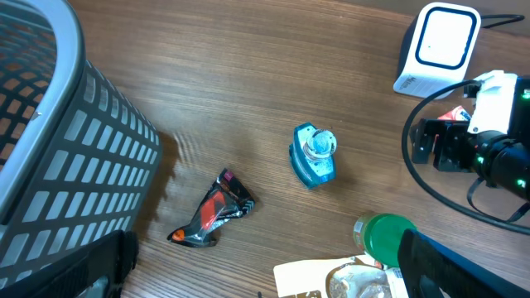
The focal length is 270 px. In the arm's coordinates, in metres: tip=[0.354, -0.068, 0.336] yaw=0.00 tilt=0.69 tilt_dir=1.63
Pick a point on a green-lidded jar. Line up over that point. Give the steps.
Green-lidded jar: at (379, 228)
Going straight down, the gripper lands at: (274, 219)
Error right in the picture ≈ 0.136 m
Error up in the picture ≈ -0.008 m
Picture right, in the arm's axes = (cos(yaw), sin(yaw)) = (cos(0.00), sin(0.00)) = (1.000, 0.000)
Picture up, in the arm's axes = (-sin(yaw), cos(yaw)) = (0.000, 1.000)
Move = error right × picture right + error up × picture up = 0.136 × (1.000, 0.000) + (-0.008) × (0.000, 1.000) = (0.136, -0.008) m
Target = tip + move = (0.354, -0.068) + (0.136, -0.008) = (0.490, -0.076) m
Length of the move = √(0.136² + (-0.008)²) = 0.136 m
Already lined up (within 0.02 m)? 0.136 ≥ 0.02, so no
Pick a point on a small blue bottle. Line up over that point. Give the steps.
Small blue bottle: at (313, 146)
Going straight down, the gripper lands at: (274, 219)
Error right in the picture ≈ 0.042 m
Error up in the picture ≈ 0.078 m
Picture right, in the arm's axes = (cos(yaw), sin(yaw)) = (cos(0.00), sin(0.00)) = (1.000, 0.000)
Picture up, in the arm's axes = (-sin(yaw), cos(yaw)) = (0.000, 1.000)
Move = error right × picture right + error up × picture up = 0.042 × (1.000, 0.000) + 0.078 × (0.000, 1.000) = (0.042, 0.078) m
Target = tip + move = (0.354, -0.068) + (0.042, 0.078) = (0.396, 0.010) m
Length of the move = √(0.042² + 0.078²) = 0.089 m
Already lined up (within 0.02 m)? 0.089 ≥ 0.02, so no
